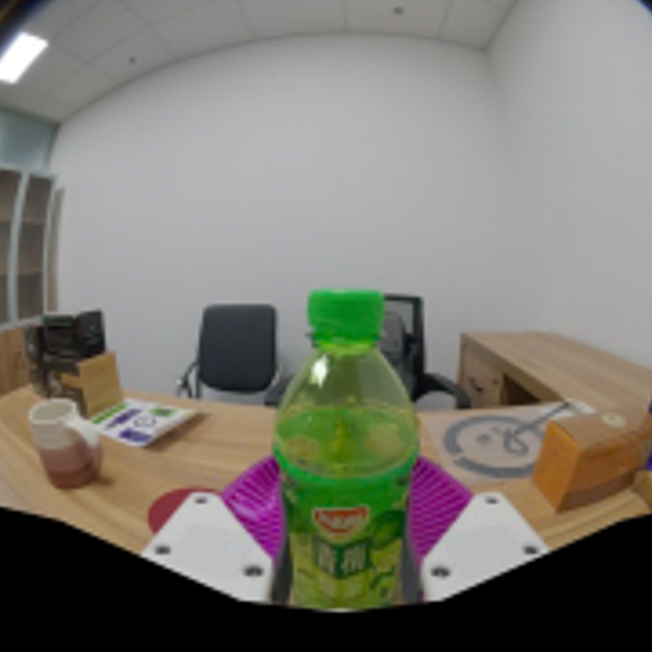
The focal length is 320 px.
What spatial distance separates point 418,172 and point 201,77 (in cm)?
157.2

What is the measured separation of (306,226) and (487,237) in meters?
0.94

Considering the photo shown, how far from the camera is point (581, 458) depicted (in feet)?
0.59

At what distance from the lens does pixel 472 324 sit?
1.52m

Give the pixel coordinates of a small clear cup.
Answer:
(67, 443)

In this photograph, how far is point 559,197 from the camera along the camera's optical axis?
0.97m

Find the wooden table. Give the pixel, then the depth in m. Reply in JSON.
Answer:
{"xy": [135, 476], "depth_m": 0.276}

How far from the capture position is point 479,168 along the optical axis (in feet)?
4.57

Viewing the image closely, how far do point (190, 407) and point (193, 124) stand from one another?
1.82 meters

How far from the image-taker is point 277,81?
1430 mm

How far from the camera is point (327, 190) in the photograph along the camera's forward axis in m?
1.51

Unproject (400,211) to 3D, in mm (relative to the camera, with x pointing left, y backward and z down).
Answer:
(-368, -1488, -574)

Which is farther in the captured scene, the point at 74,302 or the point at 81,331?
the point at 74,302

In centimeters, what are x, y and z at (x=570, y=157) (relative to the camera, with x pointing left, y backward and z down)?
(-95.4, -81.4, -67.0)

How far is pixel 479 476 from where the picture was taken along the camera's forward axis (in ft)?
0.93

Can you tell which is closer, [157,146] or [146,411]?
[146,411]

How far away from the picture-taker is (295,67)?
4.597 ft

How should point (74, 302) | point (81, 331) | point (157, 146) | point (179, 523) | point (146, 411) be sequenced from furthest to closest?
point (74, 302)
point (157, 146)
point (146, 411)
point (81, 331)
point (179, 523)

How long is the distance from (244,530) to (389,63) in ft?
6.80
